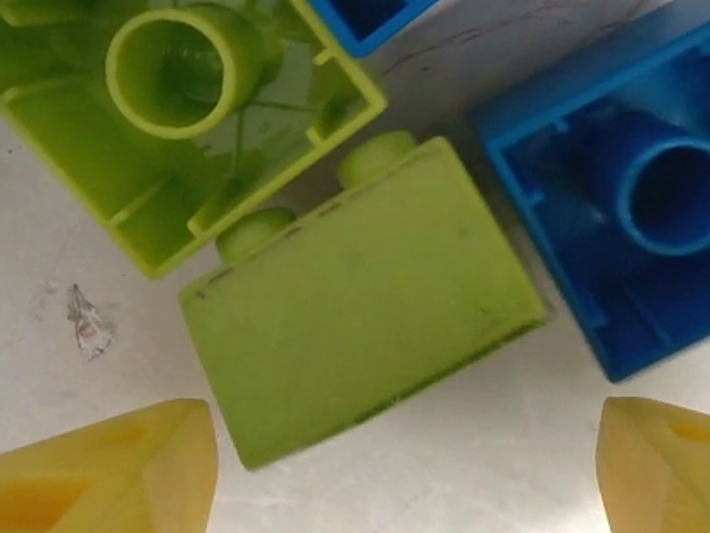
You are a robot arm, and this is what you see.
For someone standing across from the camera and looking straight back at it, is the lime green brick at [359, 297] to the right or left of the upturned green brick at [161, 73]?
left
Suppose a robot labels objects in order along a horizontal pass, and the upturned green brick at [161, 73] gets an earlier label than the upturned blue brick at [669, 185]. Did it start at the right or left?
left
With the origin at the lime green brick at [359, 297] and x increasing to the right in the image, is the upturned blue brick at [669, 185]'s x coordinate positive or negative?
positive
